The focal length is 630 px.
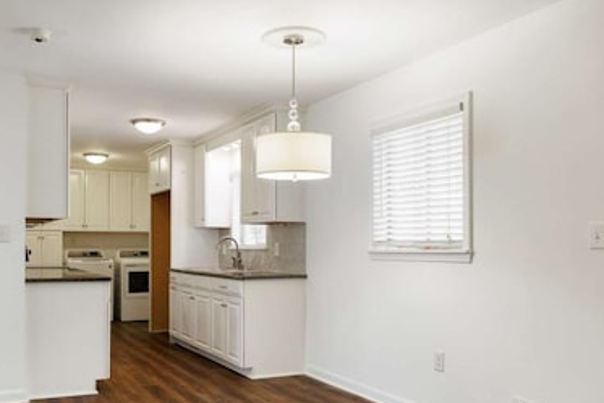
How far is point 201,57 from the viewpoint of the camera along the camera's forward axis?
418 cm

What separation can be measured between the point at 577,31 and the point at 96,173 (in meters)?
7.82

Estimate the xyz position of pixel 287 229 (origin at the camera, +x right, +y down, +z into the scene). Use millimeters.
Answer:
(-143, 264, 5921)

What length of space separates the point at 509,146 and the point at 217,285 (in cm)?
311

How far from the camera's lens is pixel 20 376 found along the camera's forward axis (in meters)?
4.34

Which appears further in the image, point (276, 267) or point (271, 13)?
point (276, 267)

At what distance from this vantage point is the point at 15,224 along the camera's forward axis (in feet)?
14.4

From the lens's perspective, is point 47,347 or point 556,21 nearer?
point 556,21

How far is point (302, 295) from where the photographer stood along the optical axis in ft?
18.3

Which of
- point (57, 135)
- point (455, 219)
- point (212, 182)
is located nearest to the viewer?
point (455, 219)

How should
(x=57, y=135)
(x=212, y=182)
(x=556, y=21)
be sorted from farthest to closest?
(x=212, y=182), (x=57, y=135), (x=556, y=21)

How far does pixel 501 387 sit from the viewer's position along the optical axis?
11.8ft

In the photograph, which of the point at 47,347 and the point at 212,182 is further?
the point at 212,182

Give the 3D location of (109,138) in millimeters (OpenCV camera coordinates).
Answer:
(-2262, -738, 7255)

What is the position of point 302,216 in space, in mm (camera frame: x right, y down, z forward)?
(-7, 137, 5708)

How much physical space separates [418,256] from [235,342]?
1.98m

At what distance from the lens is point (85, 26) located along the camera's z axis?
355cm

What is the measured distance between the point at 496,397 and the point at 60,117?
3.63 metres

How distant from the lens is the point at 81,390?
463 cm

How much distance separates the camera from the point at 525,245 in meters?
3.49

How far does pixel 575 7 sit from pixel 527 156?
762 mm

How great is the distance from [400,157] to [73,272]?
2.95m

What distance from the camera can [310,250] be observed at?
5.61 metres
